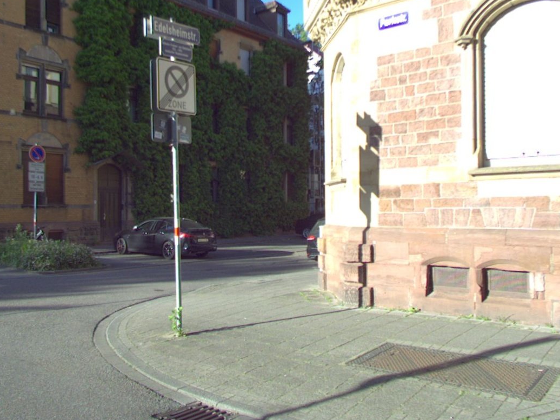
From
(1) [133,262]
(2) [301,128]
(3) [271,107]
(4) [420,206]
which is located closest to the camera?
(4) [420,206]

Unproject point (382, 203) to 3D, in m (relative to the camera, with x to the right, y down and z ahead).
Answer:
(1.45, -0.09, 7.79)

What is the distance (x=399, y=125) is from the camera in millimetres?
7649

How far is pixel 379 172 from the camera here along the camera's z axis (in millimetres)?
7806

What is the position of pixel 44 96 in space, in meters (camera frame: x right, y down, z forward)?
(-9.44, -4.42, 20.88)

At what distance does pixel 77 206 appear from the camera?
864 inches

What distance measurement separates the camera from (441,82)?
288 inches

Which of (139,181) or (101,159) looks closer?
(101,159)

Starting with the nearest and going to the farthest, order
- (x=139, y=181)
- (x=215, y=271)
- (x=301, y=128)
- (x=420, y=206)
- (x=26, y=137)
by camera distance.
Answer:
(x=420, y=206), (x=215, y=271), (x=26, y=137), (x=139, y=181), (x=301, y=128)

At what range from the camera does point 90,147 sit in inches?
865

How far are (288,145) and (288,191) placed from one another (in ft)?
8.95

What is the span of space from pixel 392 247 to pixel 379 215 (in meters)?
0.50

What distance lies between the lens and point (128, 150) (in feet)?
77.5

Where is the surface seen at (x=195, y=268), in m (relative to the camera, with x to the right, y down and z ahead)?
(-2.62, 1.77, 16.51)

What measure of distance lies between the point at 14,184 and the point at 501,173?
60.2ft

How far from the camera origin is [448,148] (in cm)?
724

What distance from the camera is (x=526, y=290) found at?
683cm

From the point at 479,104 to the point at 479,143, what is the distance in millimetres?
478

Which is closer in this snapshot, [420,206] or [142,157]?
[420,206]

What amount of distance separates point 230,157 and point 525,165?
2343 cm

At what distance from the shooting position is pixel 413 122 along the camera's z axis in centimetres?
751

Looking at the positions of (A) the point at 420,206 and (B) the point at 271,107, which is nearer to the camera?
(A) the point at 420,206

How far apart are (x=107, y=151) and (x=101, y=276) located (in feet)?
29.2
